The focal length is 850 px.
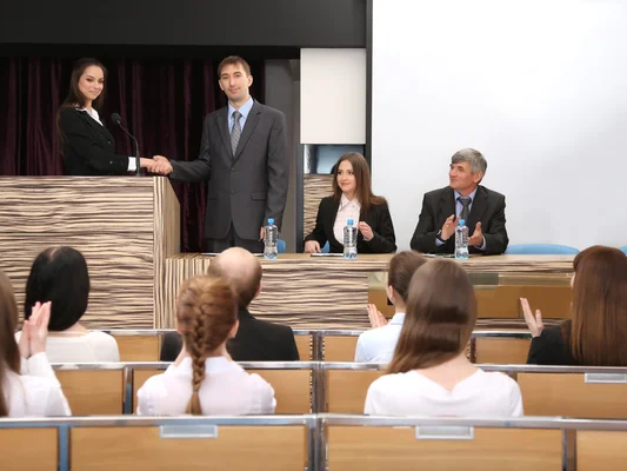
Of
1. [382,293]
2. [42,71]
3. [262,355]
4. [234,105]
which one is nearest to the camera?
[262,355]

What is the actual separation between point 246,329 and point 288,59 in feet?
15.0

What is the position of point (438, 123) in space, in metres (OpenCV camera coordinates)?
(0.92, -0.83, 6.27)

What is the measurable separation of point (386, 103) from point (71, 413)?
4605 millimetres

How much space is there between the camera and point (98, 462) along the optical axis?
162 centimetres

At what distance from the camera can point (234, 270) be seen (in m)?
2.68

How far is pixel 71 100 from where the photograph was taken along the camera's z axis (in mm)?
4538

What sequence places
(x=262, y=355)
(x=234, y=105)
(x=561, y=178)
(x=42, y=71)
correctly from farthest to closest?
(x=42, y=71), (x=561, y=178), (x=234, y=105), (x=262, y=355)

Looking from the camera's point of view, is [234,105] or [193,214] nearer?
[234,105]

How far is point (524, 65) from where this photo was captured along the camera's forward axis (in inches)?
246

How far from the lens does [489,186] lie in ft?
20.6

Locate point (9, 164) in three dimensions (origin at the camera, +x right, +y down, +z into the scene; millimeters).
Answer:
(-2674, -627, 7452)

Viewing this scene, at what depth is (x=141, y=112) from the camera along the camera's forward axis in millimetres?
7471

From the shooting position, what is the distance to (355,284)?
4.18 m

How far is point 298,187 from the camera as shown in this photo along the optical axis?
6675mm

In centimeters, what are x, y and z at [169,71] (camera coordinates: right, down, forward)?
(-126, -144, 744)

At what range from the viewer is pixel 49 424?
1.60 m

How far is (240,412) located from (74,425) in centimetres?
47

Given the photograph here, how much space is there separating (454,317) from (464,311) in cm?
3

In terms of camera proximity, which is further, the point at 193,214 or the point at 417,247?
the point at 193,214

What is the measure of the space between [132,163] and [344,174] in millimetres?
1326

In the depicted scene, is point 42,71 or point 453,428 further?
point 42,71

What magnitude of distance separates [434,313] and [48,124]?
6167mm
